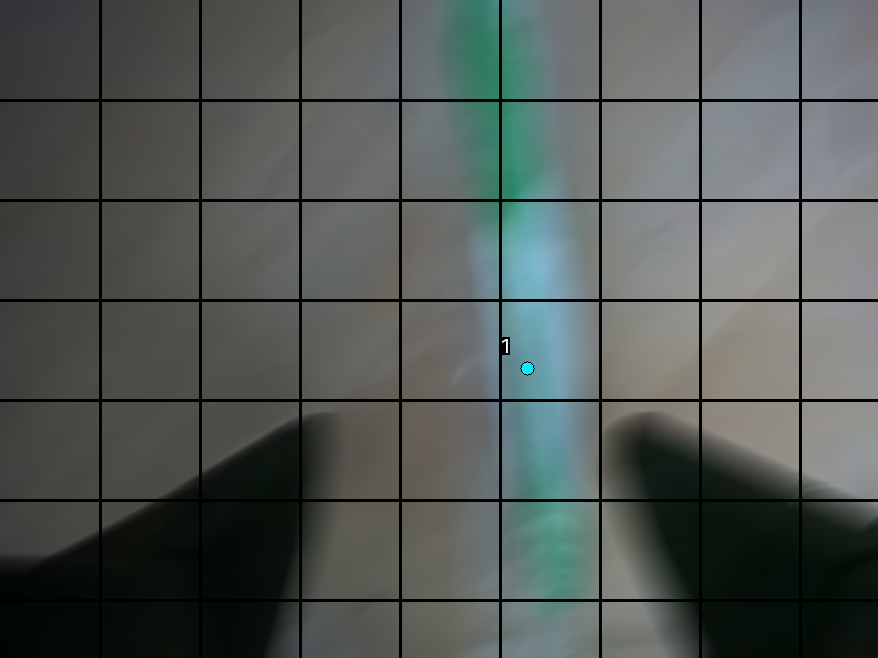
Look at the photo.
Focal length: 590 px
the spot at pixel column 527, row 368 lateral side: right
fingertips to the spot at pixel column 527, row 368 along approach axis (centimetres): 1.1
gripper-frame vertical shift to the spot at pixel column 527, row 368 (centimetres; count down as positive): -1.0
